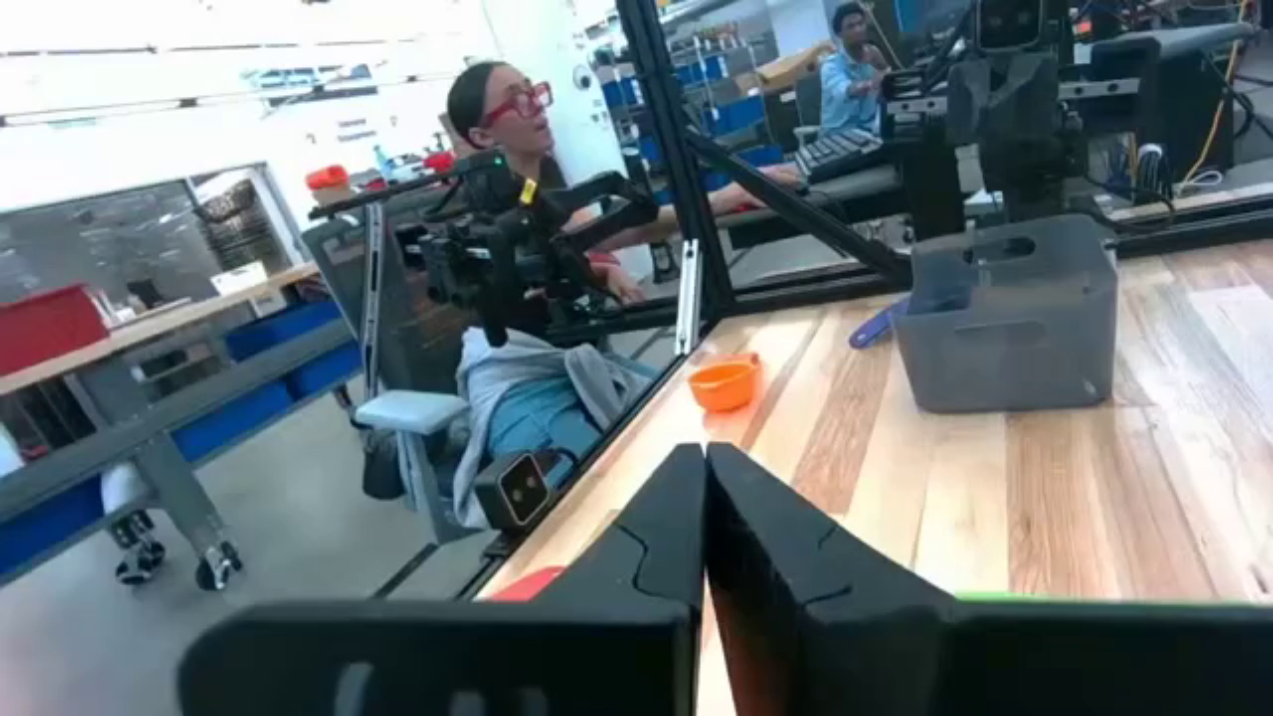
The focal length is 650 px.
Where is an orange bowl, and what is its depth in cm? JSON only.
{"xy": [723, 380], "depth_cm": 56.8}
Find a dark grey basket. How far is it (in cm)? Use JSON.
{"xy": [1005, 321], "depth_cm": 41.8}
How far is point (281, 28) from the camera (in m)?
3.78
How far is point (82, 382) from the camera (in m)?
2.36
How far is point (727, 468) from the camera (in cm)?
9.3
